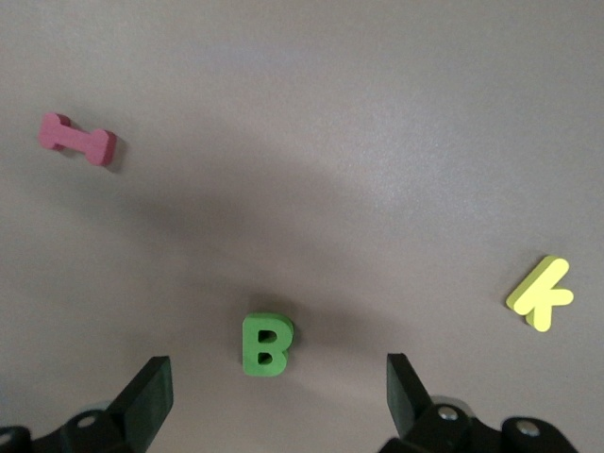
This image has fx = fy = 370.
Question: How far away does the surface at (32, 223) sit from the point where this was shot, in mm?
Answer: 183 mm

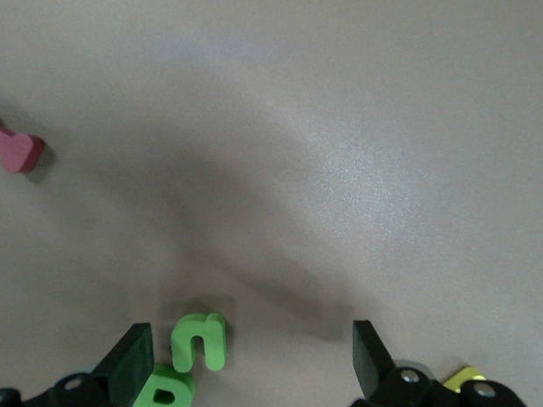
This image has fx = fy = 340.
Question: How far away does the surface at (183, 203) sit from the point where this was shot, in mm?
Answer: 151 mm

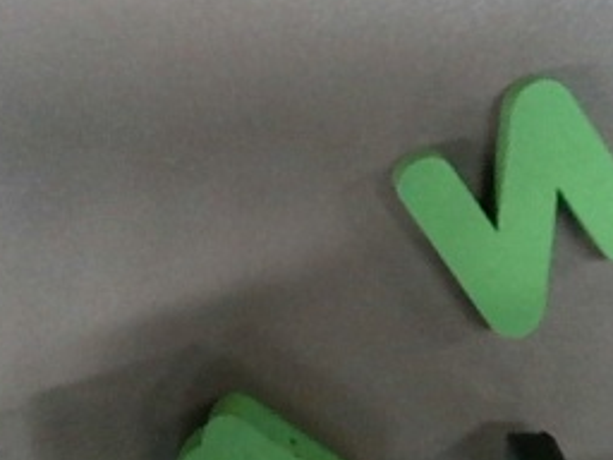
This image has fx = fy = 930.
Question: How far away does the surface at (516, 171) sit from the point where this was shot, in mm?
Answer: 138 mm

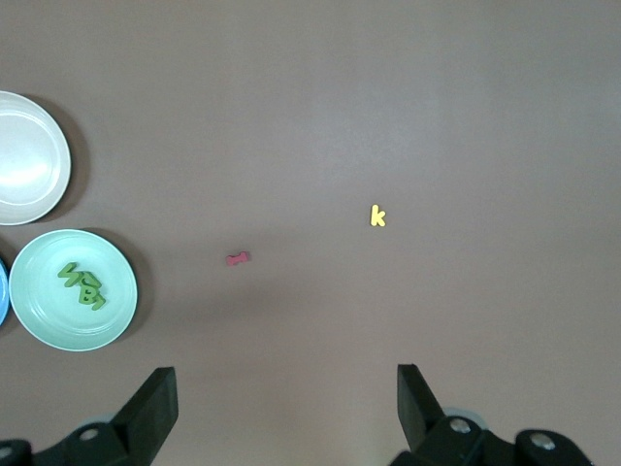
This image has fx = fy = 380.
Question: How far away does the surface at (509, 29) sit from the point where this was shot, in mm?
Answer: 572 mm

